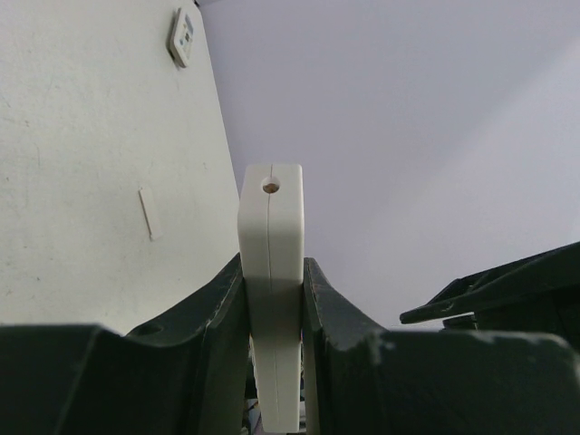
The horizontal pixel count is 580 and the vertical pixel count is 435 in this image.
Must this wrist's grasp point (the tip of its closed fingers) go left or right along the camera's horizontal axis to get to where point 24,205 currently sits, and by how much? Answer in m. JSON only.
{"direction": "left", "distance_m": 0.188}

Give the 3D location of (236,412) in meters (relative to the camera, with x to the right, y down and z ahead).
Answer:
(-0.016, 0.059, 0.109)

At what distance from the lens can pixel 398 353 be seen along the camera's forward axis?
34 millimetres

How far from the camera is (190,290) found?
49.6 centimetres

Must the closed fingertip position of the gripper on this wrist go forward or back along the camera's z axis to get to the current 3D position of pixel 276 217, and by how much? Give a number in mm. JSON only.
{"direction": "back", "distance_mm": 49}

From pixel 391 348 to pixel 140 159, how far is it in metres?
0.446

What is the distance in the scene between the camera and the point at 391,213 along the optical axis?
0.816m

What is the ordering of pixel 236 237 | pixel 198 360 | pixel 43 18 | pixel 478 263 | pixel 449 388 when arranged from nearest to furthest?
pixel 449 388, pixel 198 360, pixel 43 18, pixel 236 237, pixel 478 263

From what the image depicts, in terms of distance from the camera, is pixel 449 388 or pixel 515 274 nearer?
pixel 449 388

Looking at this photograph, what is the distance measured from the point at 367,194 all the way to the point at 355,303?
0.840 feet

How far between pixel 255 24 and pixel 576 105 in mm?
735

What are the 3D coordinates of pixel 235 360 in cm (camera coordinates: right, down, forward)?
(-1.5, 4.0, 10.2)

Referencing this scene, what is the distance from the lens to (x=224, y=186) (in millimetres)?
741

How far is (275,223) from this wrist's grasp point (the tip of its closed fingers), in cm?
5.1

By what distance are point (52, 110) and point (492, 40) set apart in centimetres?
85.1

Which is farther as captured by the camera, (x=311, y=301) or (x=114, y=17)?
(x=114, y=17)

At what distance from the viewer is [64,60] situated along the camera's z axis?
1.086 ft

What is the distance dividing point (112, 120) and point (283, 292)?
360 mm

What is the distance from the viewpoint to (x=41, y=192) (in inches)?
10.80

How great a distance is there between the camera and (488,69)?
77.1cm

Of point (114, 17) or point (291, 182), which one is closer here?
point (291, 182)

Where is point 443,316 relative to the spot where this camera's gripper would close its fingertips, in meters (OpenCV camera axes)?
(0.092, 0.036, 0.049)

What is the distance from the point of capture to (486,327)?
238 mm

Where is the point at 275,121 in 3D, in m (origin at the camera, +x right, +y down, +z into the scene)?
(-0.029, -0.236, 0.843)

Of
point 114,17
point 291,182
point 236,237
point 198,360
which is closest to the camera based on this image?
point 198,360

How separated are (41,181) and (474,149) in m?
0.801

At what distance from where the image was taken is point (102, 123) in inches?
14.57
